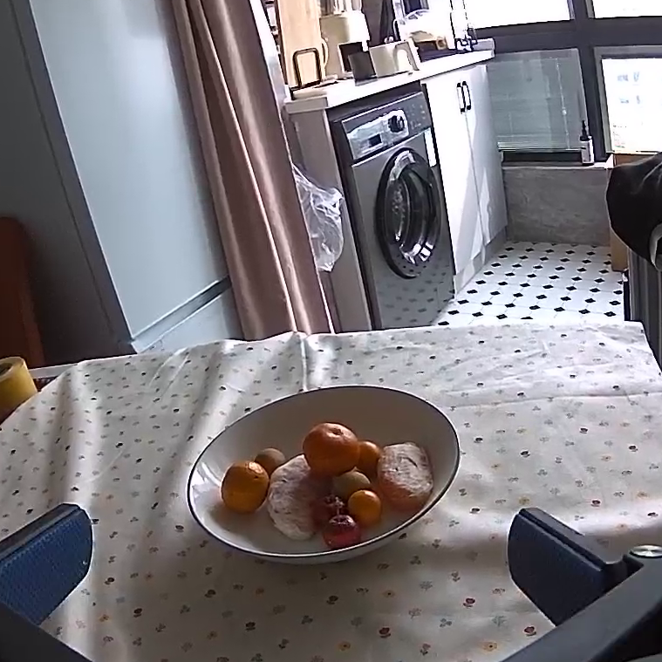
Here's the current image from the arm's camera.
Q1. From the camera, how far is the yellow tape roll, in m? Leave out the unit.
A1. 0.755

Q2. I need the width of the brownish fruit at (329, 447). (Unit: m) Leave out the unit.
A2. 0.042

Q3. What's the depth of the white bowl in this frame, in m? Leave out the unit.
A3. 0.545

